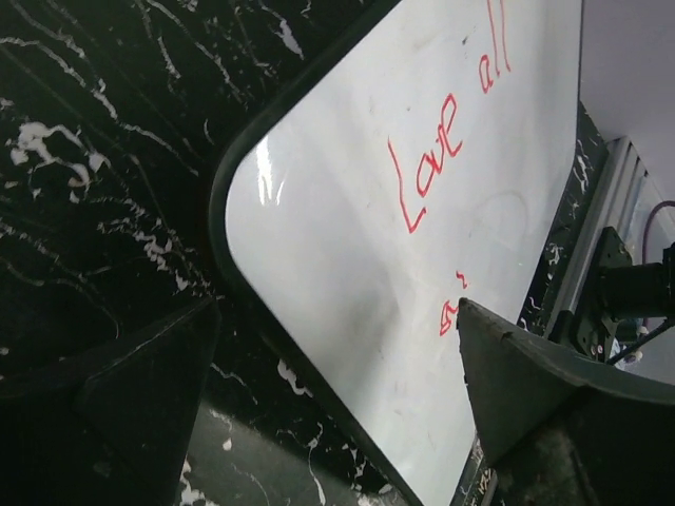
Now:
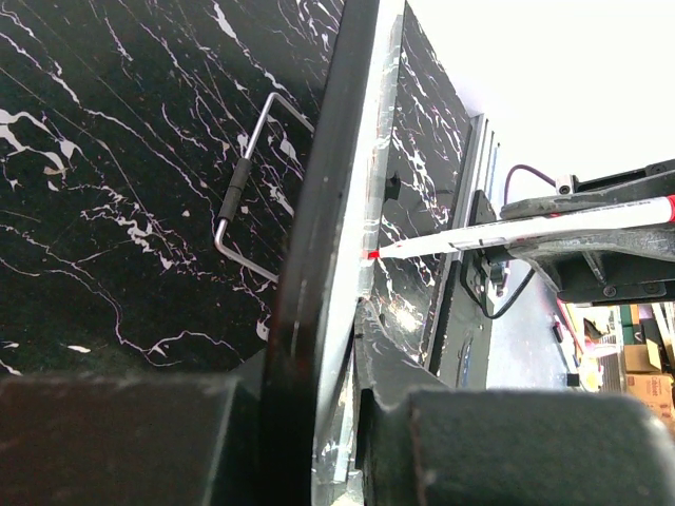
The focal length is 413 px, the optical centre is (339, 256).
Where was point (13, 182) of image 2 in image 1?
[35, 192]
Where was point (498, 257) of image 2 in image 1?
[629, 312]
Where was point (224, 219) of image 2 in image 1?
hidden
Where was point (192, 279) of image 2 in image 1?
[208, 303]
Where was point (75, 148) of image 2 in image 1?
[104, 161]
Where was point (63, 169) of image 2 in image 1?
[88, 181]
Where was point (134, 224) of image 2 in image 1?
[153, 240]
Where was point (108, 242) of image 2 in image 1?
[121, 257]
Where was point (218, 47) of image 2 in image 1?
[279, 63]
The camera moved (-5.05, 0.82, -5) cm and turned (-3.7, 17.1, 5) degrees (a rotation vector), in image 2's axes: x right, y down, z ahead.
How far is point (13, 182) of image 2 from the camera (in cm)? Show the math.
Same point in image 1: (35, 192)
Lens distortion: small
Corrected for the turn = (35, 192) rotated by (3.7, -17.1, -5) degrees = (-233, 180)
Disparity in x = -233 - 13 = -246 px
Pixels from centre = -233 - 339 = -572 px
Depth = (focal length * move right - pixels from centre * move ahead) / disparity = (413 * (-5.05) - (-572) * (-5)) / (-246) = (-2085.65 - 2860) / (-246) = -4945.65 / (-246) = 20.1 cm
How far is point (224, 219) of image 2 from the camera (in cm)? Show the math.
Same point in image 1: hidden, so can't triangulate
Depth ≈ 29.0 cm
